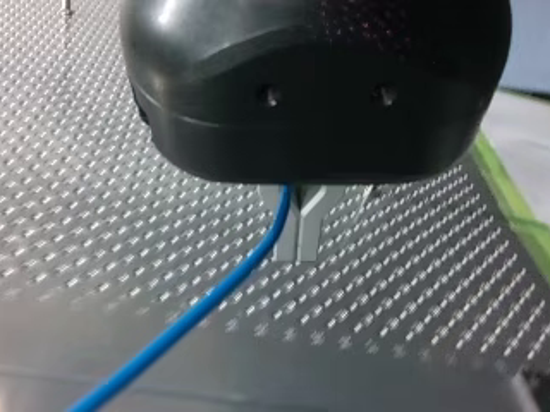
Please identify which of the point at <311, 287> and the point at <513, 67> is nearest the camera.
The point at <311, 287>.
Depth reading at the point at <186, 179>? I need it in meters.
0.467 metres.
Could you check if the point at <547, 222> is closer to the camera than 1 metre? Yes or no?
Yes.
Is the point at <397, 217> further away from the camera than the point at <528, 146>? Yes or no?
No.
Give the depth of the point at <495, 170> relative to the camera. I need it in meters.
0.657 metres.
